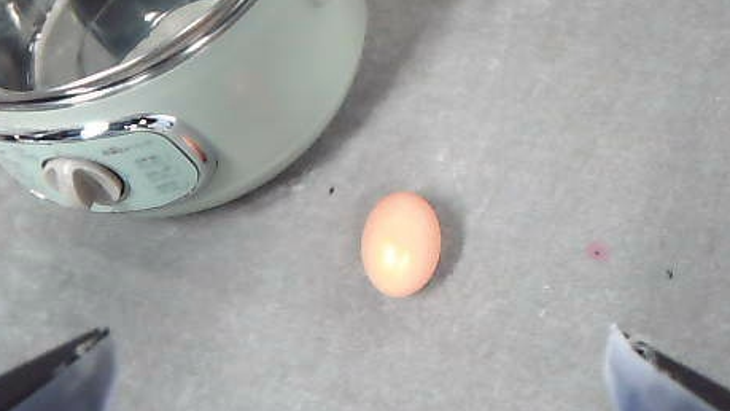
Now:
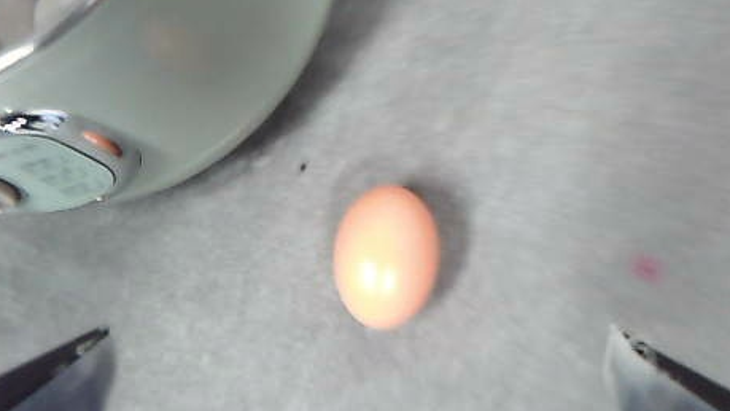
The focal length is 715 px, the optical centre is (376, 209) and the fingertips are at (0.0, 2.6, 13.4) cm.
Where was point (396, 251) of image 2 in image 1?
[409, 236]
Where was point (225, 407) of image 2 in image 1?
[267, 372]
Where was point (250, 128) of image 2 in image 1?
[296, 153]
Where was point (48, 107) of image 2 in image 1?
[163, 113]
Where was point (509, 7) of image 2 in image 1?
[490, 75]
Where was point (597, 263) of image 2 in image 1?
[559, 250]
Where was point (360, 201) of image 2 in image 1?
[381, 203]
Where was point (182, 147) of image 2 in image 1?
[248, 160]
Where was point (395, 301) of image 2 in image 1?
[408, 275]
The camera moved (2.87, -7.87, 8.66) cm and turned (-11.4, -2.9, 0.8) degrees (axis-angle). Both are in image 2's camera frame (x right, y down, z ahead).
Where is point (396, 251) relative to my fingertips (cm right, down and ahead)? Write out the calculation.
Same point in image 1: (409, 236)
Lens distortion: small
Without the rotation = (409, 236) rotated by (11.4, 2.9, -0.8) degrees = (446, 92)
Disparity in y = 92 - 251 = -159 px
Pixels from centre = 92 - 209 = -117 px
Depth = (focal length × move down - pixels from centre × move ahead) / disparity = (715 × (-7.87) - (-117) × 8.66) / (-159) = (-5627.05 - (-1013.22)) / (-159) = -4613.83 / (-159) = 29.0 cm
Right of the camera = (x - centre x) × depth / focal length = (396 - 376) × 29.0 / 715 = 0.8 cm
Down from the camera = (y - centre y) × depth / focal length = (251 - 209) × 29.0 / 715 = 1.7 cm
Offset = (right, down, depth) - fingertips = (0.8, 1.7, 29.0) - (0.0, 2.6, 13.4) = (0.8, -0.9, 15.6) cm
Between the fingers? no
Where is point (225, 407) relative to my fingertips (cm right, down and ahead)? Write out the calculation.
Same point in image 1: (267, 372)
Lens distortion: small
Without the rotation = (267, 372) rotated by (11.4, 2.9, -0.8) degrees = (307, 228)
Disparity in y = 228 - 407 = -179 px
Pixels from centre = 228 - 209 = 19 px
Depth = (focal length × move down - pixels from centre × move ahead) / disparity = (715 × (-7.87) - 19 × 8.66) / (-179) = (-5627.05 - 164.54) / (-179) = -5791.59 / (-179) = 32.4 cm
Right of the camera = (x - centre x) × depth / focal length = (225 - 376) × 32.4 / 715 = -6.8 cm
Down from the camera = (y - centre y) × depth / focal length = (407 - 209) × 32.4 / 715 = 9.0 cm
Offset = (right, down, depth) - fingertips = (-6.8, 9.0, 32.4) - (0.0, 2.6, 13.4) = (-6.8, 6.4, 19.0) cm
Between the fingers? no
